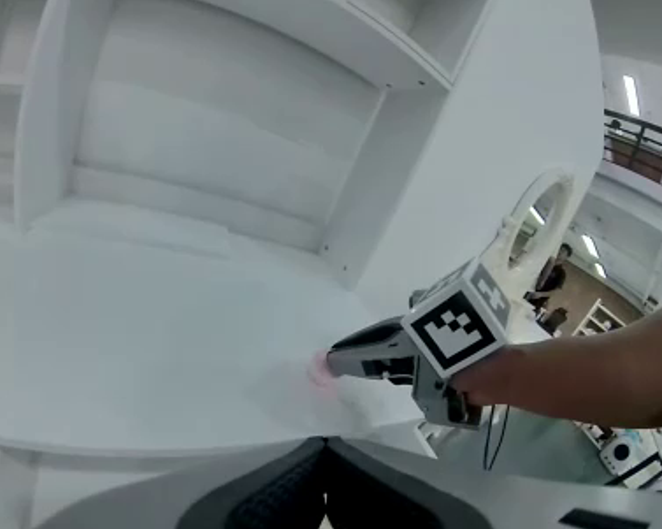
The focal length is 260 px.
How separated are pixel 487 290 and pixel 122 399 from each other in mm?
343

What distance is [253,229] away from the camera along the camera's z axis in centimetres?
72.5

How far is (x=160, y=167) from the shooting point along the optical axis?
566 millimetres

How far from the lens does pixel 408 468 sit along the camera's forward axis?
6.7 cm

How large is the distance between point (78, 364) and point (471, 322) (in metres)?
0.37

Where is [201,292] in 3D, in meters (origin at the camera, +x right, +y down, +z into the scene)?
(-0.205, 0.041, 0.392)

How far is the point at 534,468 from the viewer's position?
4.437 feet

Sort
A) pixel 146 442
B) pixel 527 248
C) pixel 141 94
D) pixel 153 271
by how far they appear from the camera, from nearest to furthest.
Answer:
1. pixel 146 442
2. pixel 153 271
3. pixel 141 94
4. pixel 527 248

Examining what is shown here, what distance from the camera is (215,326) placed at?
33.8cm

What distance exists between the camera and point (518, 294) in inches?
61.27

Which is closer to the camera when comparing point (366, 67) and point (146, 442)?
point (146, 442)

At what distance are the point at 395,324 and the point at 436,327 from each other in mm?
96

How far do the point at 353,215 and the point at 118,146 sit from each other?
607mm

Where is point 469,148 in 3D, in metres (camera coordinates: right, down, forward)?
(0.506, -0.437, 0.907)

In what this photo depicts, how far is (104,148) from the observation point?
1.602 ft

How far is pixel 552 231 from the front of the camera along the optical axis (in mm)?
1439

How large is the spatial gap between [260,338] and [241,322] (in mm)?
40

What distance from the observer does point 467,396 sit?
0.23 metres

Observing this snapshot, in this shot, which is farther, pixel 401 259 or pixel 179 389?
pixel 401 259

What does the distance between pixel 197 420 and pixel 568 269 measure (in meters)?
6.32

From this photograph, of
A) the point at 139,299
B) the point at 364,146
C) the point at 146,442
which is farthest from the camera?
the point at 364,146

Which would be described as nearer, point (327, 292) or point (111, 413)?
point (111, 413)

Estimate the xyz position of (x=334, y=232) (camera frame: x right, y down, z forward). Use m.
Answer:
(0.010, -0.093, 0.787)
